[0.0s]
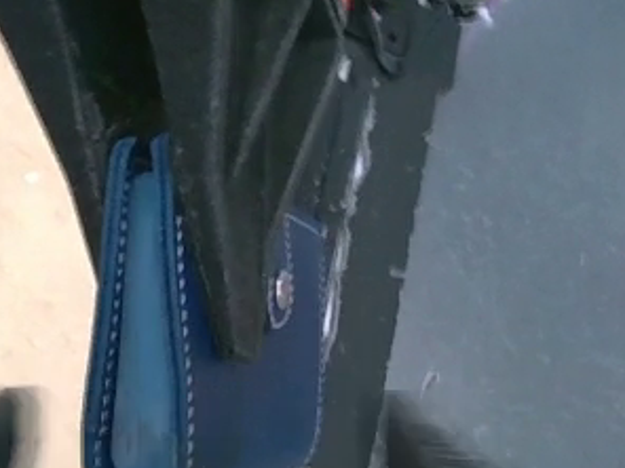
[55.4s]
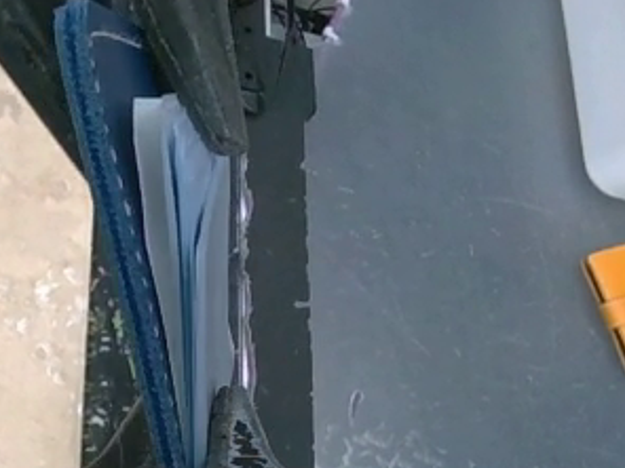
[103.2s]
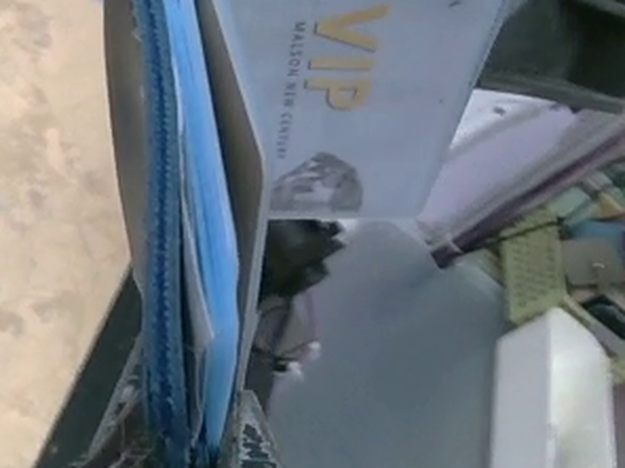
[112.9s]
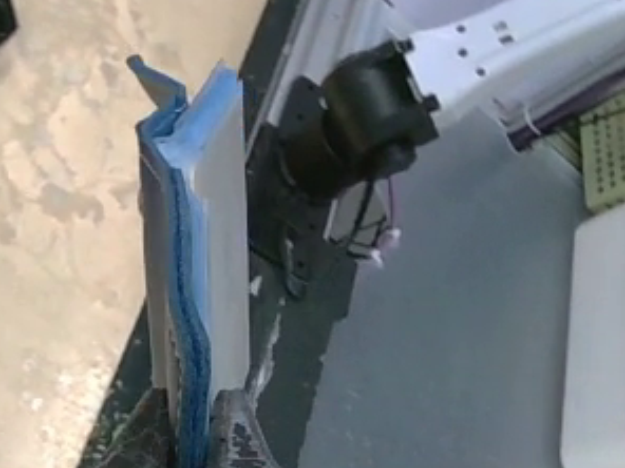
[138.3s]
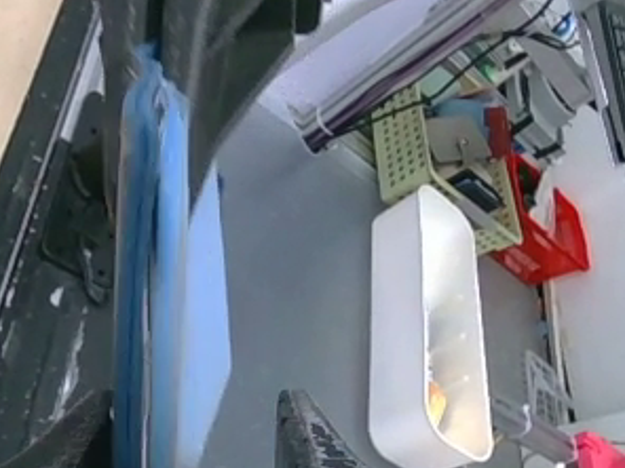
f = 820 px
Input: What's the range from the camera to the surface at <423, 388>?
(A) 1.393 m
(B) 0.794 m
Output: (B) 0.794 m
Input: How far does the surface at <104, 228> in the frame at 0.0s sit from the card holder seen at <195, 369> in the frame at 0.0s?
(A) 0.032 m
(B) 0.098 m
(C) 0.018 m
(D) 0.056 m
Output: (A) 0.032 m
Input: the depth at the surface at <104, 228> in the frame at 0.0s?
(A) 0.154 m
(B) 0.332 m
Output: (A) 0.154 m
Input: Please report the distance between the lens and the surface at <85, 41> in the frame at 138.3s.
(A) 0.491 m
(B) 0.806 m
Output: (B) 0.806 m
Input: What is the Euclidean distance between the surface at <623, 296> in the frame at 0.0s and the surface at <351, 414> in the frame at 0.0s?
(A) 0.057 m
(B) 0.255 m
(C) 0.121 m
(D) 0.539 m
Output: (B) 0.255 m
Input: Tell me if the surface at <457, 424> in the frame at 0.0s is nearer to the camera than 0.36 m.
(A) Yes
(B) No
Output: (B) No
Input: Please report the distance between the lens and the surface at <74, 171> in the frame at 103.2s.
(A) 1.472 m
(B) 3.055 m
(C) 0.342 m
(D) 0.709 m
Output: (D) 0.709 m
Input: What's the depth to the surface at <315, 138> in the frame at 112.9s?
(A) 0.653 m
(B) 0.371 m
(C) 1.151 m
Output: (A) 0.653 m
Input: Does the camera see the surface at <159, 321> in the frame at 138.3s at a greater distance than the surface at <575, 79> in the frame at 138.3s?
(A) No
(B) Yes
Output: (A) No
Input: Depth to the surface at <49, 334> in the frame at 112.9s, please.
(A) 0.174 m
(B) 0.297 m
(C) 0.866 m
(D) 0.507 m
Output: (D) 0.507 m
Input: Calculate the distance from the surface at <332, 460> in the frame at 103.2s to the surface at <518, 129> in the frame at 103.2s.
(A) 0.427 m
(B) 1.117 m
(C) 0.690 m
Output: (A) 0.427 m
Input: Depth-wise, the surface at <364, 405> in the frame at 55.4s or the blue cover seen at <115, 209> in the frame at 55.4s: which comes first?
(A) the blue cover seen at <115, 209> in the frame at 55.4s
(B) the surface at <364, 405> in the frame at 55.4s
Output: (A) the blue cover seen at <115, 209> in the frame at 55.4s
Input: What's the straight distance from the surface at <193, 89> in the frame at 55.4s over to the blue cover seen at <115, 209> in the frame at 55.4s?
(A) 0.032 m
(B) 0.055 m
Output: (A) 0.032 m
